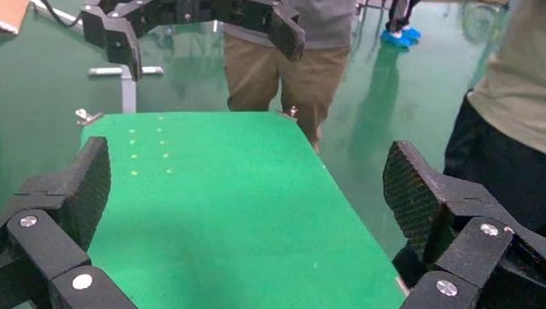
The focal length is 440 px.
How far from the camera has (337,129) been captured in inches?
105.56

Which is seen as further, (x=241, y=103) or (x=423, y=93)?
(x=423, y=93)

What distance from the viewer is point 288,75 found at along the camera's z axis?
1.346 meters

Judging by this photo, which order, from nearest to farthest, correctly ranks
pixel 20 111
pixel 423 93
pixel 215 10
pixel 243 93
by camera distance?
pixel 215 10, pixel 243 93, pixel 20 111, pixel 423 93

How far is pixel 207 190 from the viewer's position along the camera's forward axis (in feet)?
3.093

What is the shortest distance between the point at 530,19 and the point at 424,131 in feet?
6.575

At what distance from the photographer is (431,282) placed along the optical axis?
0.088m

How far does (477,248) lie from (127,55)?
227 mm

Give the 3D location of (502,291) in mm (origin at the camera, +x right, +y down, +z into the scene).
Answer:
(50, 30, 104)

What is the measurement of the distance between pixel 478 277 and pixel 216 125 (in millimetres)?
1113

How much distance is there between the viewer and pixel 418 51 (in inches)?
152.08

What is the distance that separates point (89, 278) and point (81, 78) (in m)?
2.973

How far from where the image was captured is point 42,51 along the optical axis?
304.2cm

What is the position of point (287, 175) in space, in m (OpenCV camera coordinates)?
(0.029, 0.048, 1.013)

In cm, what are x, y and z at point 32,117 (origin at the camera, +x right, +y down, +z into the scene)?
(-133.9, -20.6, 226.9)

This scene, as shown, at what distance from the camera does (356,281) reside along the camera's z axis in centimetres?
76.7

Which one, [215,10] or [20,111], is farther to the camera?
[20,111]

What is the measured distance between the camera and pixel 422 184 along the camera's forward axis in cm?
12.9

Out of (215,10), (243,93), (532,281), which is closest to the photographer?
(532,281)

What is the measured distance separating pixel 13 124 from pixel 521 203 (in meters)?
2.300

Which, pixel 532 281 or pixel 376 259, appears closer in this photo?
pixel 532 281

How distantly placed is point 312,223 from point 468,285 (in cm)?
80.1

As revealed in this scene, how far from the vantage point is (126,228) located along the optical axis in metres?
0.826
